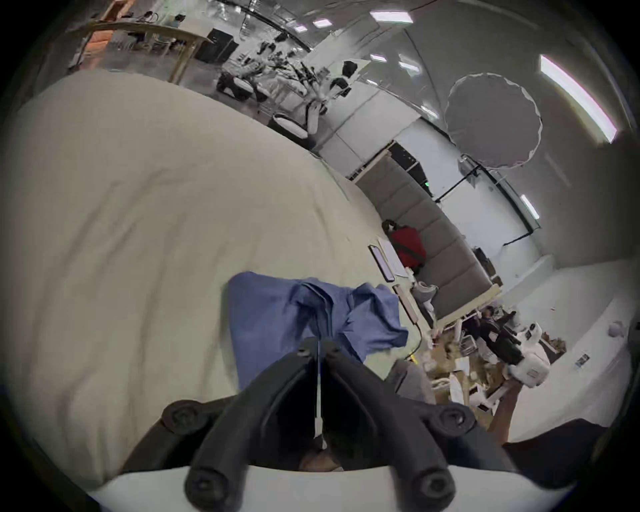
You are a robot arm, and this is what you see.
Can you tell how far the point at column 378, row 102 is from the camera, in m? ~2.429 m
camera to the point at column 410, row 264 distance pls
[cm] ~90.3 cm
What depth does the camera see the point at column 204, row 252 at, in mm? ~223 mm
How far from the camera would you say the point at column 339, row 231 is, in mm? ~590 mm
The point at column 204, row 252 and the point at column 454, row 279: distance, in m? ~1.061 m
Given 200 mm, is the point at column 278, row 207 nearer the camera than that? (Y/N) N
